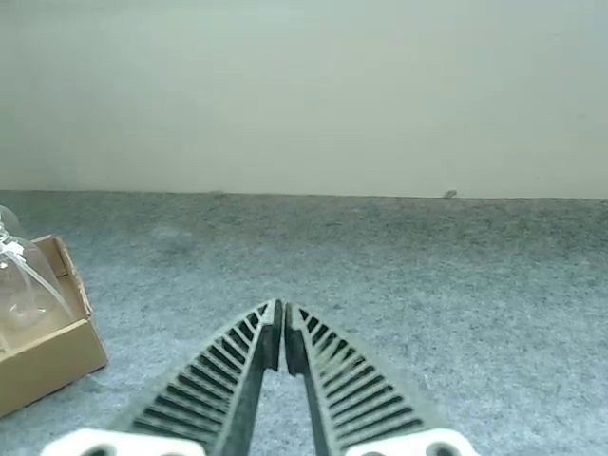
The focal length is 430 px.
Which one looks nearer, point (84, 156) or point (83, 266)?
point (83, 266)

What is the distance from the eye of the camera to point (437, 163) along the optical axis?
17.26 inches

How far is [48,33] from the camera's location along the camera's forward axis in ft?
1.546

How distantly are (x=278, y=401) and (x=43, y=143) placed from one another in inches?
19.32

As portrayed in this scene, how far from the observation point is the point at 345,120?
0.439m

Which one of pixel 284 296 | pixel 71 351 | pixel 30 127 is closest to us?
pixel 71 351

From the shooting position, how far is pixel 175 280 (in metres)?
0.374

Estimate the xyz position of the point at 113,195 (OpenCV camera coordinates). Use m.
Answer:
(-0.257, -0.042, 0.549)

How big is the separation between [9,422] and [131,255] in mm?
184

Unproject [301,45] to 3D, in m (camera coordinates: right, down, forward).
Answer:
(-0.013, -0.176, 0.411)

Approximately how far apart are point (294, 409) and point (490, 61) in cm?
32.9

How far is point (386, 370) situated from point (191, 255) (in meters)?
0.339

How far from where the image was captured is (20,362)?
0.256 metres

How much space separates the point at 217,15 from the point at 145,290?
10.58 inches

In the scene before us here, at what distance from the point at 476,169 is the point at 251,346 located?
0.379 metres

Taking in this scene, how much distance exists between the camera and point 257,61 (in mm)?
431

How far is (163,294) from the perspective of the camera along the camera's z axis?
0.357 meters

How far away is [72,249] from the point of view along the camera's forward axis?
1.443 feet

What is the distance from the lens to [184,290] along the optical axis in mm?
360

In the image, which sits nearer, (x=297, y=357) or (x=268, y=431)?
(x=297, y=357)

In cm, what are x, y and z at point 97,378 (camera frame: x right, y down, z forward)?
(-14.5, 10.0, 28.6)

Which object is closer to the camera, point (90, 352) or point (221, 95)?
point (90, 352)

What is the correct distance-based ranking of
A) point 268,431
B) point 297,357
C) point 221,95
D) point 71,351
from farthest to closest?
point 221,95 > point 71,351 > point 268,431 > point 297,357
